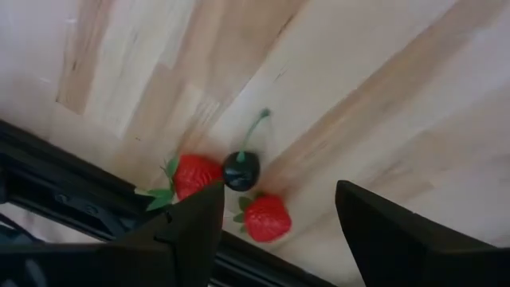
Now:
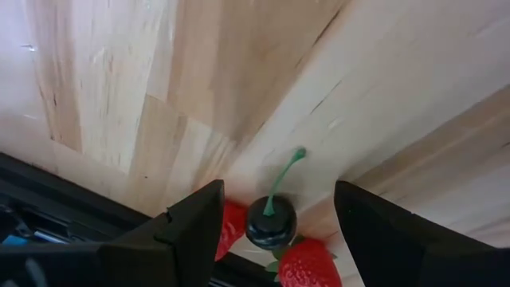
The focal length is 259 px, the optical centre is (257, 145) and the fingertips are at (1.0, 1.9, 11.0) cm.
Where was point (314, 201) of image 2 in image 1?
[273, 157]
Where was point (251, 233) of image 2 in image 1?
[226, 176]
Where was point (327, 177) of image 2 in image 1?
[283, 134]
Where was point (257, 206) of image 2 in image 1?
[231, 157]
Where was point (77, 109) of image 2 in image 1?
[93, 73]
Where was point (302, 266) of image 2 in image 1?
[263, 211]
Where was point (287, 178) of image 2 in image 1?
[254, 135]
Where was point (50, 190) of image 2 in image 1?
[40, 152]
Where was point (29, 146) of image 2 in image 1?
[30, 109]
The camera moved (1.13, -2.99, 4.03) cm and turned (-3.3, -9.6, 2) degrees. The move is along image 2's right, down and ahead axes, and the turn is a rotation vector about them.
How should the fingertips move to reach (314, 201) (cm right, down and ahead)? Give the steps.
Same point in image 1: (273, 157)
Lens distortion: small
With the camera's turn undone = (273, 157) rotated by (3.3, 9.6, -2) degrees = (318, 141)
Disparity in y = 141 - 201 = -60 px
Pixels from centre = 141 - 145 = -4 px
Depth = (focal length * move down - pixels from centre * move ahead) / disparity = (259 * (-2.99) - (-4) * 4.03) / (-60) = (-774.41 - (-16.12)) / (-60) = -758.29 / (-60) = 12.6 cm
Right of the camera = (x - centre x) * depth / focal length = (314 - 257) * 12.6 / 259 = 2.8 cm
Down from the camera = (y - centre y) * depth / focal length = (201 - 145) * 12.6 / 259 = 2.7 cm
From the fingertips = (right, down, depth) - fingertips = (2.8, 2.7, 12.6) - (1.0, 1.9, 11.0) = (1.8, 0.8, 1.6) cm
Would closing now pinch that exact spot? maybe
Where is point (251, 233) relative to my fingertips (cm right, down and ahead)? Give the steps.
Same point in image 1: (226, 176)
Lens distortion: small
With the camera's turn undone = (226, 176) rotated by (3.3, 9.6, -2) degrees = (270, 161)
Disparity in y = 161 - 233 = -72 px
Pixels from centre = 161 - 145 = 16 px
Depth = (focal length * move down - pixels from centre * move ahead) / disparity = (259 * (-2.99) - 16 * 4.03) / (-72) = (-774.41 - 64.48) / (-72) = -838.89 / (-72) = 11.7 cm
Right of the camera = (x - centre x) * depth / focal length = (251 - 257) * 11.7 / 259 = -0.3 cm
Down from the camera = (y - centre y) * depth / focal length = (233 - 145) * 11.7 / 259 = 4.0 cm
From the fingertips = (right, down, depth) - fingertips = (-0.3, 4.0, 11.7) - (1.0, 1.9, 11.0) = (-1.3, 2.1, 0.7) cm
Would closing now pinch that exact spot? no
